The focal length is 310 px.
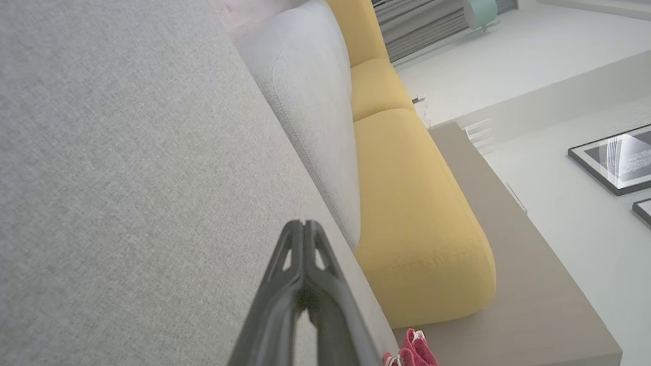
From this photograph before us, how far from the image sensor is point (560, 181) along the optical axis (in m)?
1.655

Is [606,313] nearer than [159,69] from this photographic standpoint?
No

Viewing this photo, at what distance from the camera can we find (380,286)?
897mm

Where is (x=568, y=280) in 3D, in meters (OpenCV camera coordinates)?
(0.726, 0.292, 0.943)

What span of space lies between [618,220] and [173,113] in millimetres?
1762

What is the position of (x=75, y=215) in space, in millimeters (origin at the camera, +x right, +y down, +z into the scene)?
(-120, 15, 137)

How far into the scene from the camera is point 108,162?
0.530ft

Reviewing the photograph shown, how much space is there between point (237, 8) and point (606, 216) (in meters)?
1.953

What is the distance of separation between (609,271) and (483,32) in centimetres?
291.4

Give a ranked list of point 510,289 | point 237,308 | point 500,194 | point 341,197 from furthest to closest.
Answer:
point 500,194 > point 510,289 > point 341,197 > point 237,308

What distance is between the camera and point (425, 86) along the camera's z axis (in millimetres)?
2752

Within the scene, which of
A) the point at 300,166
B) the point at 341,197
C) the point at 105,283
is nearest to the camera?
the point at 105,283

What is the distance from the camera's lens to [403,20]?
11.919ft

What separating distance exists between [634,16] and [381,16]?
7.121ft

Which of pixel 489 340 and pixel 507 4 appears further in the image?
pixel 507 4

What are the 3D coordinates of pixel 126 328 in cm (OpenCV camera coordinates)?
(-10.0, 7.4, 14.3)

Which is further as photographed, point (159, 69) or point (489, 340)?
point (489, 340)

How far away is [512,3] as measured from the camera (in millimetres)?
3526

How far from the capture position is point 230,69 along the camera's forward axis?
35.4 centimetres

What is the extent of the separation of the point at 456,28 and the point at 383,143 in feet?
9.561

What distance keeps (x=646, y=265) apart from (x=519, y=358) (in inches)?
29.84

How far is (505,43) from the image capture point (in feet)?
9.257

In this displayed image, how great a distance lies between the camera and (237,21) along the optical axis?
152.5 centimetres
